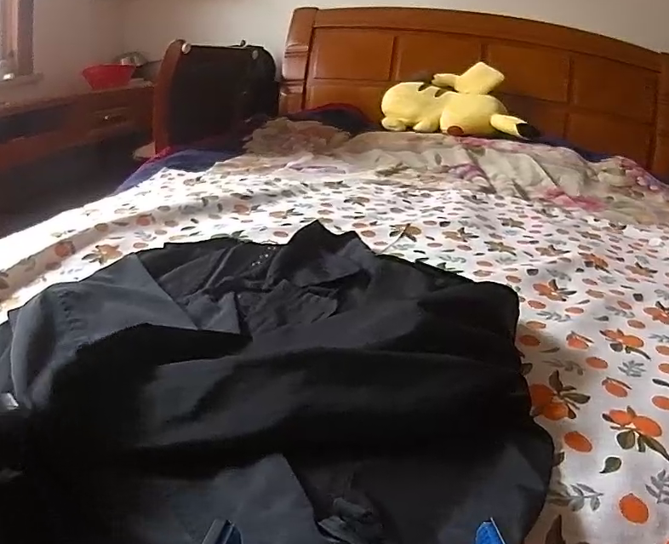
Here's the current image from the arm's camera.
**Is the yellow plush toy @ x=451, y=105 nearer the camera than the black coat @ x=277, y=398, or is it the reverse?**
the black coat

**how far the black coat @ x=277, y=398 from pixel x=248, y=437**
around 0.030 m

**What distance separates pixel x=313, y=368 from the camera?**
around 0.309 m

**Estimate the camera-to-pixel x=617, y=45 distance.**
around 1.605 m

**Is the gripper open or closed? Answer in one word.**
Open

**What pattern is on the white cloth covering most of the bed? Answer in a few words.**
Orange fruits and leaves

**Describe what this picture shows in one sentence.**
A black garment lies on a bed with patterned covers, with a yellow plush toy near the wooden headboard and a wooden surface holding a red bowl off to the left.

